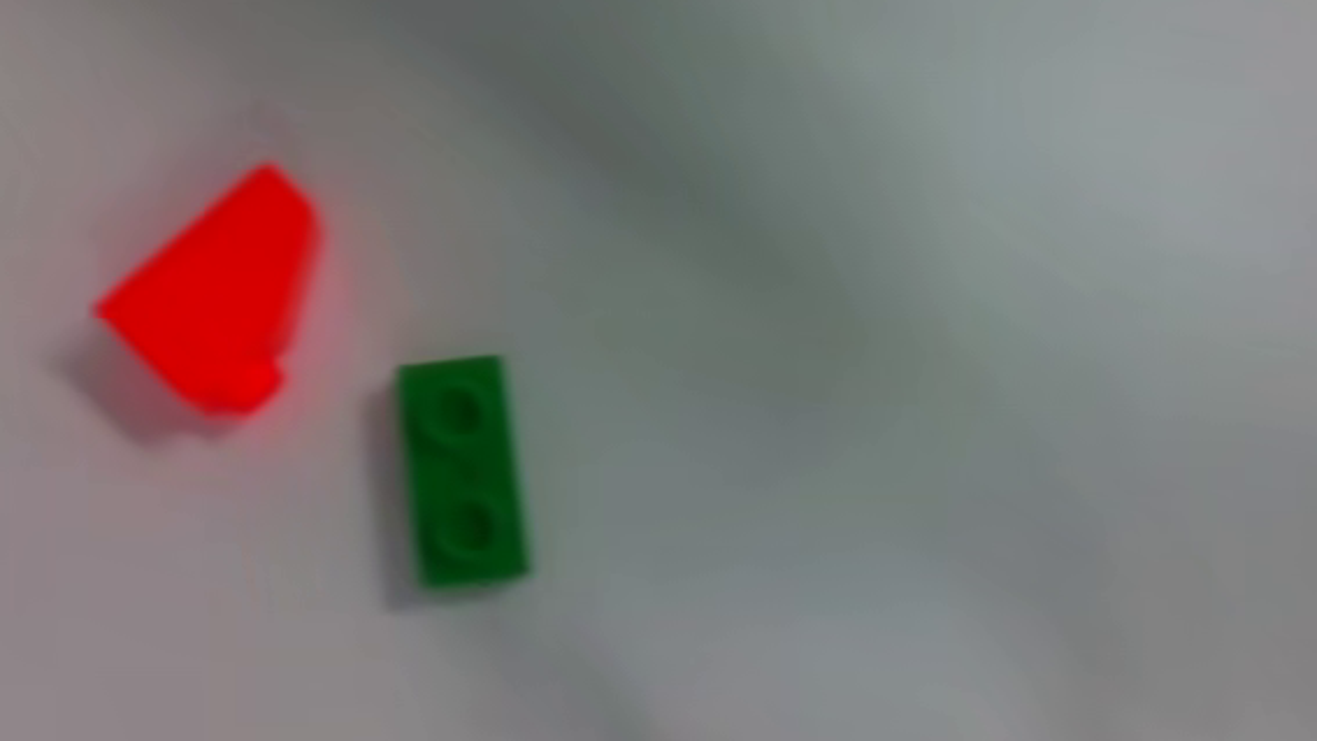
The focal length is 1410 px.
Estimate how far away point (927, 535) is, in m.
0.21
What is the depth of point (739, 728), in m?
0.20
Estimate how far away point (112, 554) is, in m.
0.20
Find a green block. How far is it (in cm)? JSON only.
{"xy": [461, 472], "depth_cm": 20.1}
